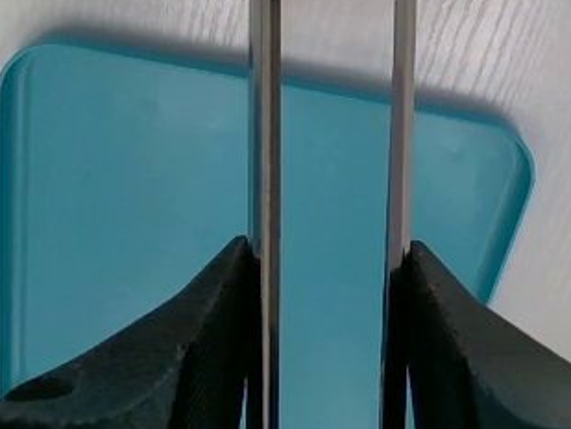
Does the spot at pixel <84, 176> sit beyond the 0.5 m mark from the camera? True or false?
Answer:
false
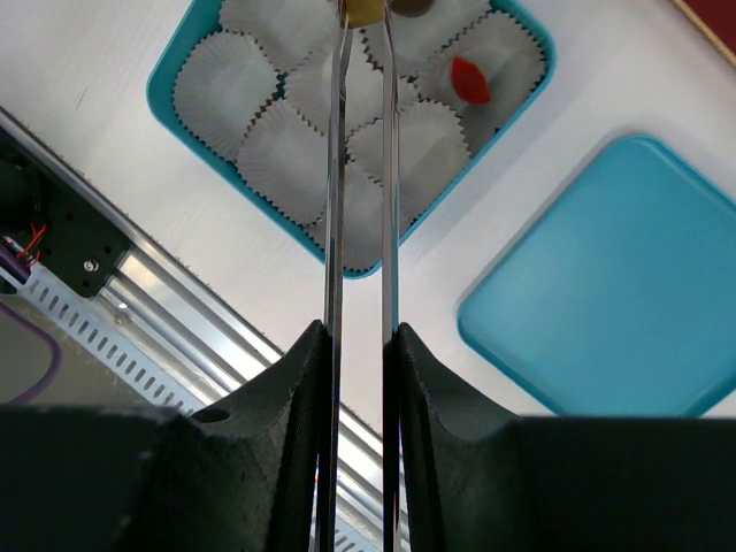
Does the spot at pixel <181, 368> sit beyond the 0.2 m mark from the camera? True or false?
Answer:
true
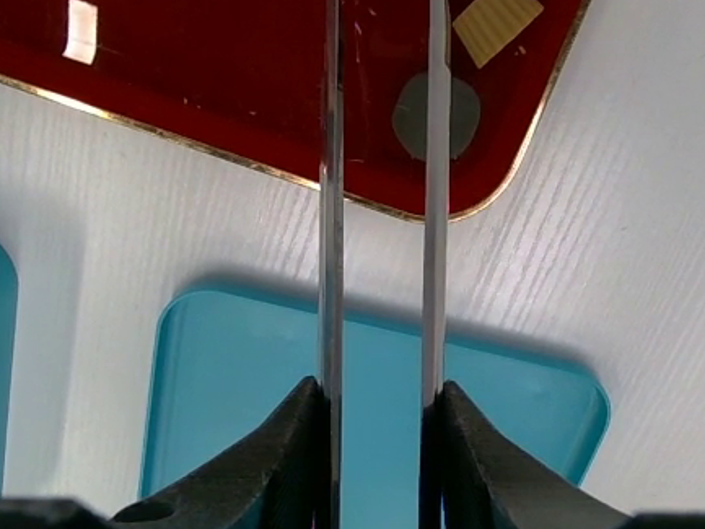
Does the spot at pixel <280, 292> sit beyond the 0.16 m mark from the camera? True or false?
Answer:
true
